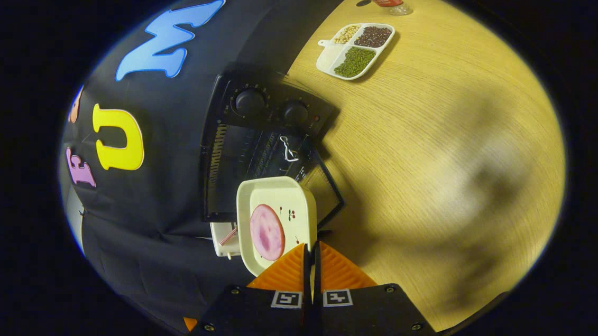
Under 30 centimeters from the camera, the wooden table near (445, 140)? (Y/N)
Y.
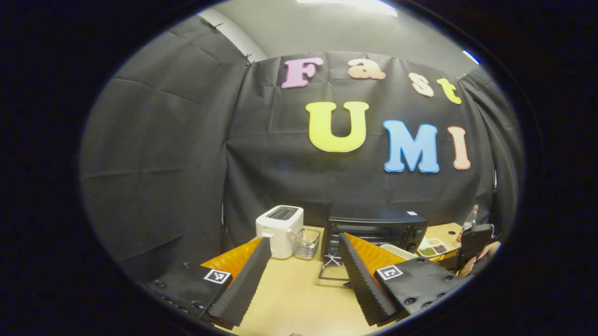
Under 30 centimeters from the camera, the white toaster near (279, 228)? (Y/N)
N.
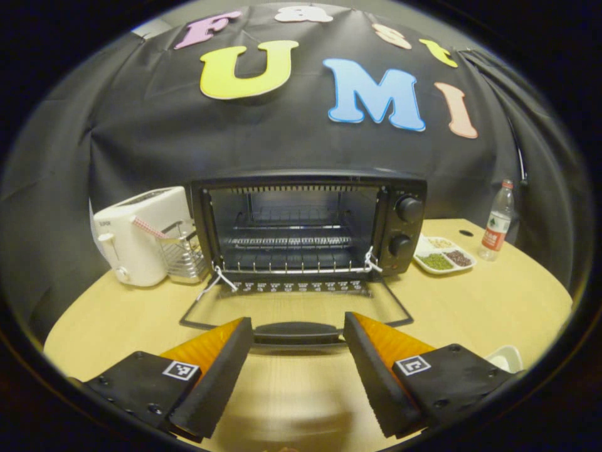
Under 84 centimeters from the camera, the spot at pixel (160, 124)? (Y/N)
Y.
